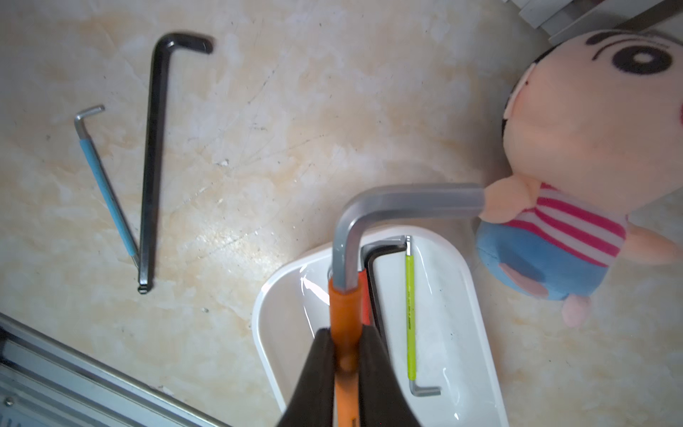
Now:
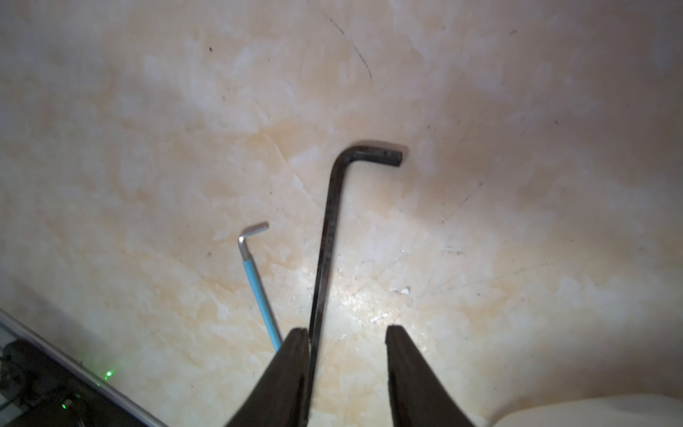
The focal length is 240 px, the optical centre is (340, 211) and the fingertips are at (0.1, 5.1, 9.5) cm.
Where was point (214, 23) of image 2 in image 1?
out of view
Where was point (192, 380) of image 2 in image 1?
[37, 267]
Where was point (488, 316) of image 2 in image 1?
[287, 179]
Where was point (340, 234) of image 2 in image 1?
[168, 115]
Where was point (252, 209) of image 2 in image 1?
[87, 92]
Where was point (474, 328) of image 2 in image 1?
[277, 191]
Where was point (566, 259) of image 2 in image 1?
[335, 131]
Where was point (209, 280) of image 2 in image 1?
[49, 163]
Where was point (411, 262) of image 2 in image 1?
[227, 137]
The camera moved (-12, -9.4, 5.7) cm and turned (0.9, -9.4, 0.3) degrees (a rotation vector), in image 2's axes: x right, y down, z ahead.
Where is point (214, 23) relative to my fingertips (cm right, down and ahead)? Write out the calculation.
Match in image 1: out of view, so can't triangulate
Depth: about 18.4 cm
Right of the camera: about -9.7 cm
Down from the camera: about -13.5 cm
From the fingertips = (right, down, depth) - fingertips = (-9.7, -13.5, 18.4) - (0.1, 5.1, 9.5) = (-9.8, -18.6, 8.9) cm
Between the fingers? no
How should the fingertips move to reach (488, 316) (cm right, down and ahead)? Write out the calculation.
Match in image 1: (287, 179)
Lens distortion: small
With the camera's turn undone = (287, 179) rotated by (-0.9, 9.4, -0.3) degrees = (327, 184)
Shift in x = 327 - 488 = -161 px
Pixels from centre = 327 - 340 = -13 px
Depth = (focal length * move right - pixels from centre * move ahead) / shift = (240 * (-12) - (-13) * 5.7) / (-161) = (-2880 - (-74.1)) / (-161) = -2805.9 / (-161) = 17.4 cm
Right of the camera: about 10.7 cm
Down from the camera: about 7.1 cm
From the fingertips = (right, down, depth) - fingertips = (10.7, 7.1, 17.4) - (0.1, 5.1, 9.5) = (10.6, 2.0, 7.9) cm
Between the fingers? no
